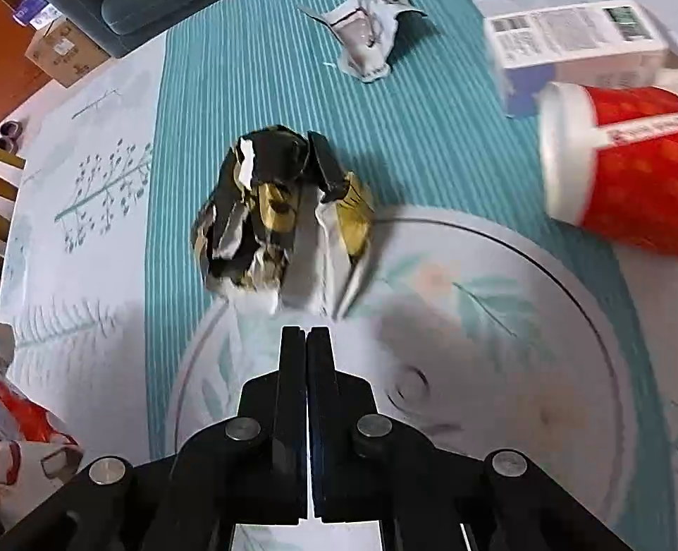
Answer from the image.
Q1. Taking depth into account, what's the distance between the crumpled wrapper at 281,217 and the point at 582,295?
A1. About 10.0 cm

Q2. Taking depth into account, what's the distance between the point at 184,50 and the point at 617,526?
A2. About 32.4 cm

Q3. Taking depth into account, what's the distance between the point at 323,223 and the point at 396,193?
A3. About 3.3 cm

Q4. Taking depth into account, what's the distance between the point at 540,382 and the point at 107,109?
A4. About 29.3 cm

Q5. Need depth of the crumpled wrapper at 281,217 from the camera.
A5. About 13.4 cm

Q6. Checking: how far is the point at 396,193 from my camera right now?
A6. About 15.8 cm

